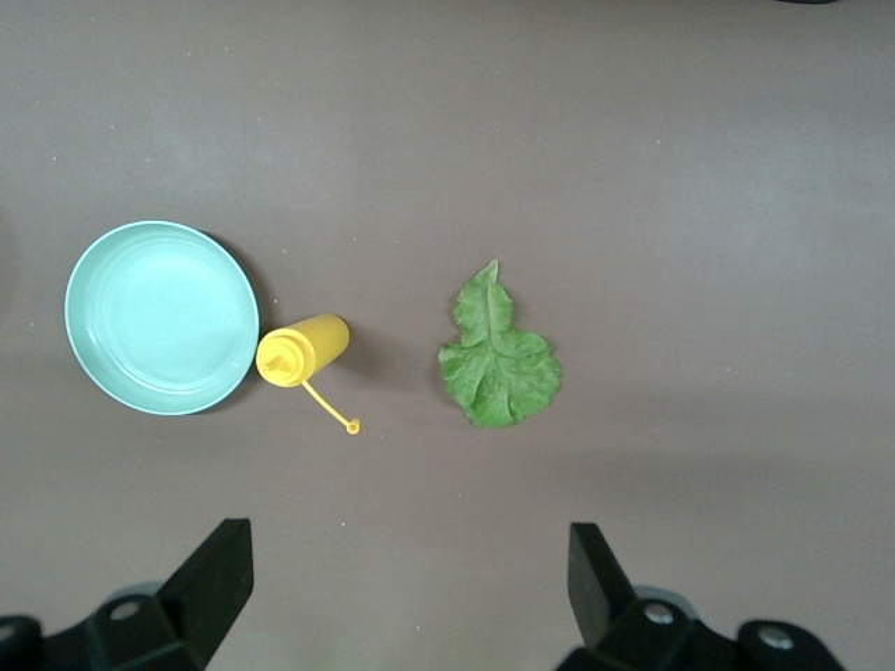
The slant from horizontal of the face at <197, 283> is 2 deg.
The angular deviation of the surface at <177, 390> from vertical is 64 deg.
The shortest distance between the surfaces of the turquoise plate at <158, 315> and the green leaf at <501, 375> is 18.5 cm.
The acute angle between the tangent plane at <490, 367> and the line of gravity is 87 deg.
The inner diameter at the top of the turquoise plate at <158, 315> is 18.7 cm.
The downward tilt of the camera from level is 81 deg.
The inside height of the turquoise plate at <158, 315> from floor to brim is 1.9 cm.
